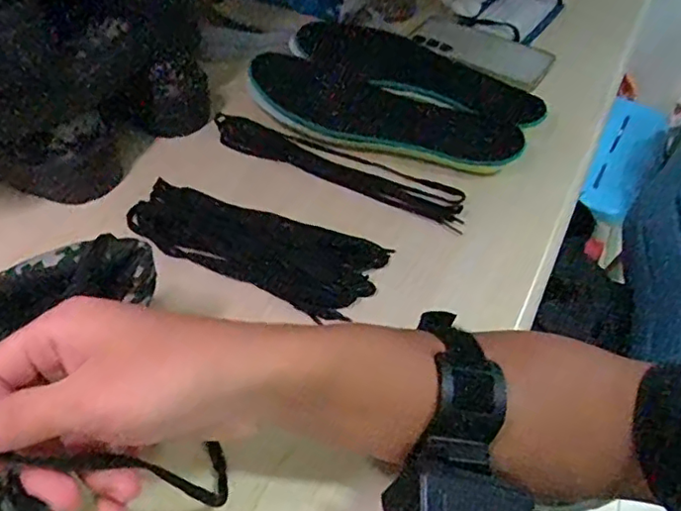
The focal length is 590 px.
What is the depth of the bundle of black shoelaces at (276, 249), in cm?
44.4
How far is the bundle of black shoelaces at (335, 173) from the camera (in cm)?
52.6
